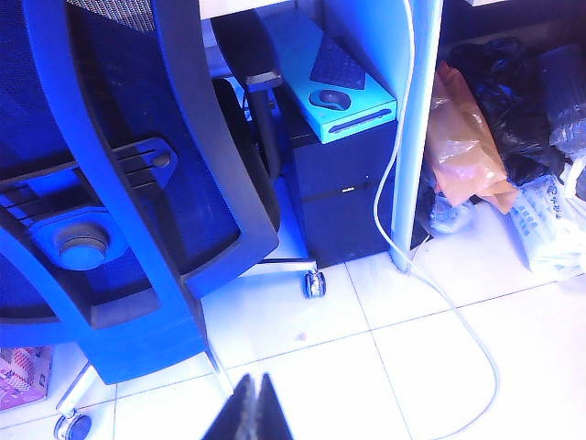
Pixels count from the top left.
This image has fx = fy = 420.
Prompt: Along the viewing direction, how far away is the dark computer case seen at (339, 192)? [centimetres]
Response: 89.3 centimetres

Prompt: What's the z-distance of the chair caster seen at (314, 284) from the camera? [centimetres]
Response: 102.5 centimetres

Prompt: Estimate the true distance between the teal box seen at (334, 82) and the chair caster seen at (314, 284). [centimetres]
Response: 47.7 centimetres

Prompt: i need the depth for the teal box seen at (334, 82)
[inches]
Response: 32.2 inches

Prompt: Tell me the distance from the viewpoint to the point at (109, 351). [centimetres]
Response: 60.4 centimetres

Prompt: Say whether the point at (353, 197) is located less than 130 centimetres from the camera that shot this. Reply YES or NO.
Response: YES

